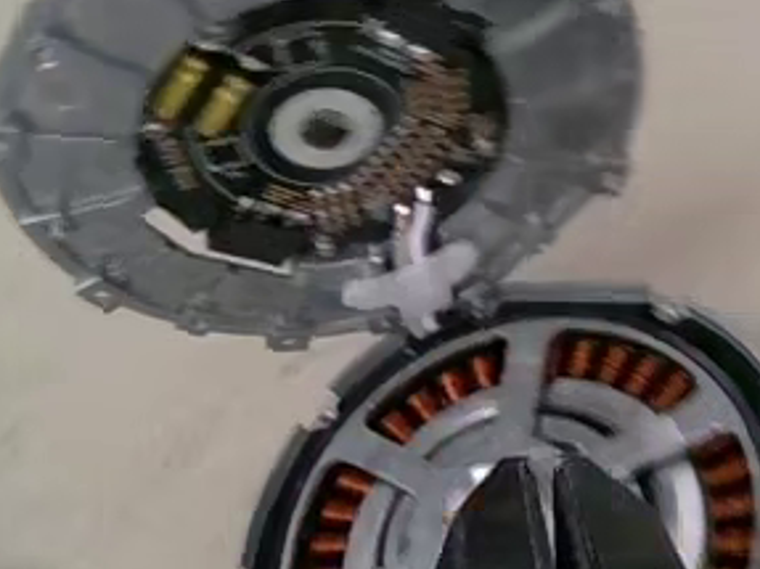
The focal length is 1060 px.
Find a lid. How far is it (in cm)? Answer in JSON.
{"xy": [101, 54], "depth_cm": 12.8}
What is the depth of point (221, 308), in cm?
16.0
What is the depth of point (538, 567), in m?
0.081
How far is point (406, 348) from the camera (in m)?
0.169
